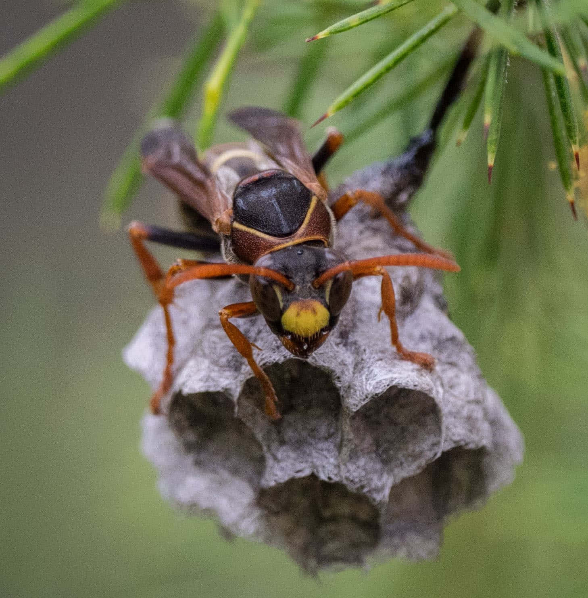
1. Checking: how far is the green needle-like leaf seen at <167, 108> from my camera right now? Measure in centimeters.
4.2 centimeters.
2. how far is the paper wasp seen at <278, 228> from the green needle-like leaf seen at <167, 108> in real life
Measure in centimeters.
0.8 centimeters.
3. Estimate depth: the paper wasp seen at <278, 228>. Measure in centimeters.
3.7 centimeters.
